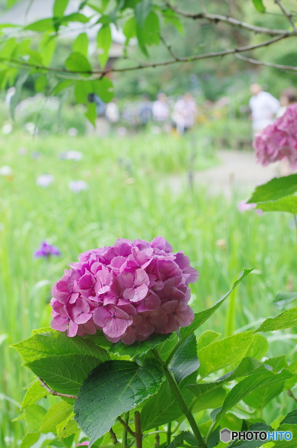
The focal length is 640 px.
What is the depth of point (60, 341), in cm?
72.6
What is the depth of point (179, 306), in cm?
69.5
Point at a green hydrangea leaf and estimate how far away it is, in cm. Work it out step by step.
Pixel: (114, 393)
Opposite edges: (77, 422), (156, 360)
Span in pixels = sqrt((156 - 77)^2 + (422 - 360)^2) = 100 px
True span: about 10.5 cm
Depth = focal length * true span / span in pixels = 640 * 10.5 / 100 = 67.2 cm
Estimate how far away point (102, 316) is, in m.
0.689
